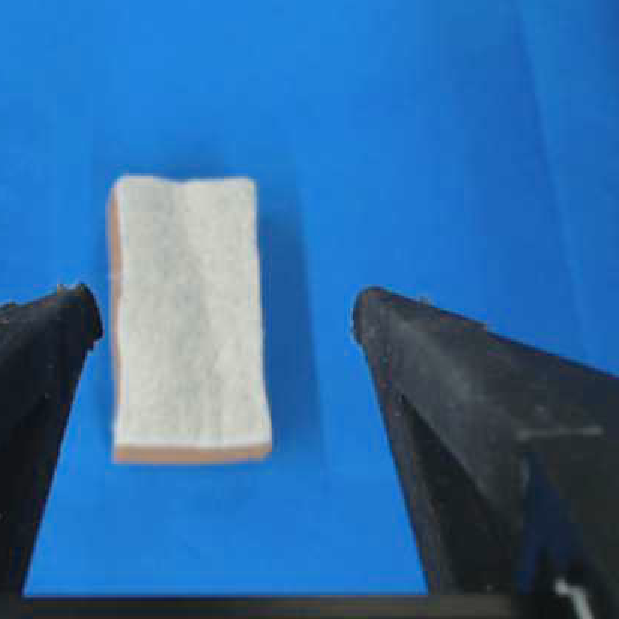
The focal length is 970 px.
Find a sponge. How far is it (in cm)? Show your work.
Location: (183, 238)
Edges: (184, 182), (193, 460)
Size in the image = √((193 - 184)² + (460 - 182)²) = 278 px
Physical size ≈ 11.0 cm
Distance from the camera = focal length · physical size / size in the image = 970 · 11.0 / 278 = 38.4 cm
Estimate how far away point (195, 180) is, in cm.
41.4
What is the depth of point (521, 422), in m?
0.085
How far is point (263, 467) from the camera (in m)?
0.374
